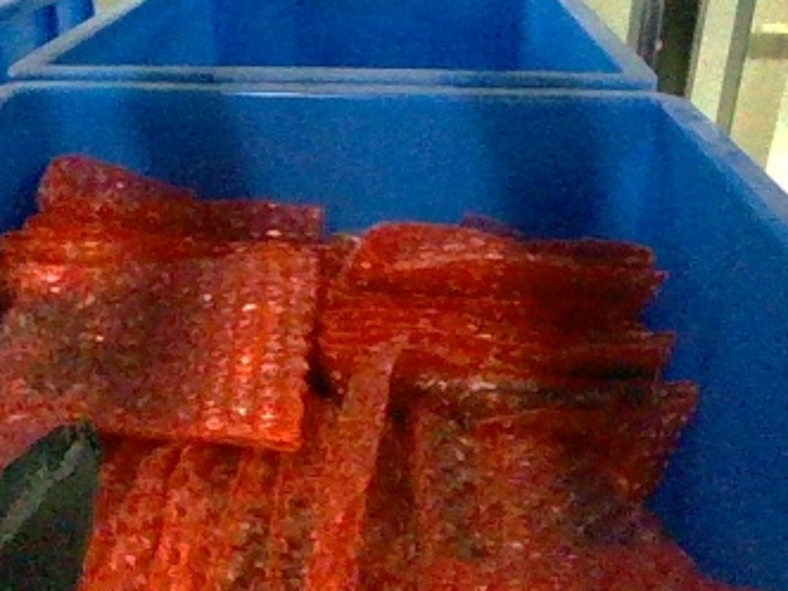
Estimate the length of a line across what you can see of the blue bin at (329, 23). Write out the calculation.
True size ≈ 34.5 cm
Opposite edges: (96, 20), (609, 28)
Apparent size = √((609 - 96)² + (28 - 20)²) = 513 px
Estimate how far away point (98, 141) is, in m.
0.490
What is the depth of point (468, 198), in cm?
50.3
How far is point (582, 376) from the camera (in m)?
0.391
